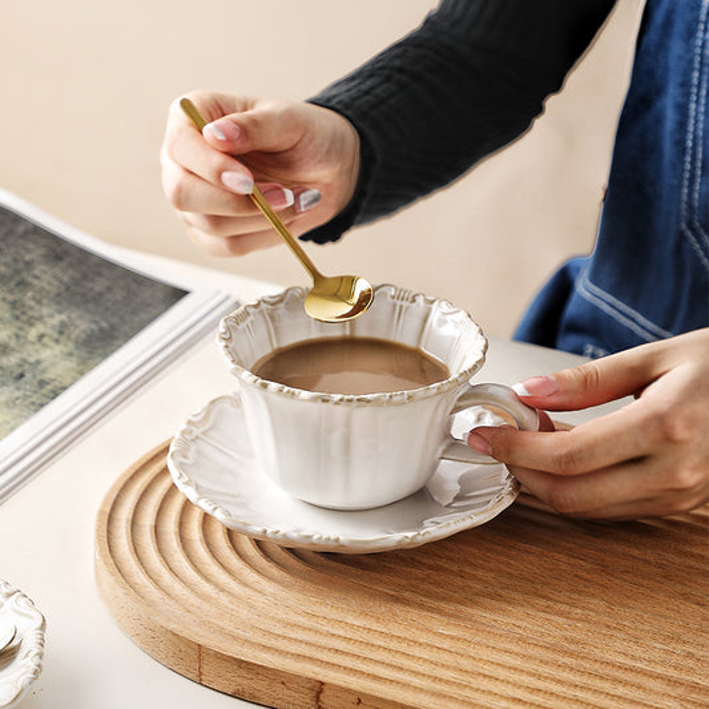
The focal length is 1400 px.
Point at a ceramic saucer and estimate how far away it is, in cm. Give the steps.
Position in the image: (309, 526)
Endpoints: (170, 470), (495, 515)
Size in the image = √((495 - 170)² + (515 - 470)²) = 328 px
Physical size ≈ 14.5 cm
Distance = focal length · physical size / size in the image = 1400 · 14.5 / 328 = 61.9 cm
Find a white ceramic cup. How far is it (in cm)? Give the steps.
Position in the image: (362, 423)
Endpoints: (242, 399), (535, 413)
Size in the image = √((535 - 242)² + (413 - 399)²) = 293 px
Physical size ≈ 12.6 cm
Distance = focal length · physical size / size in the image = 1400 · 12.6 / 293 = 60.2 cm
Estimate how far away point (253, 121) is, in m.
0.72
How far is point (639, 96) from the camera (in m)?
0.86
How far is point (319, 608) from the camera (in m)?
0.57
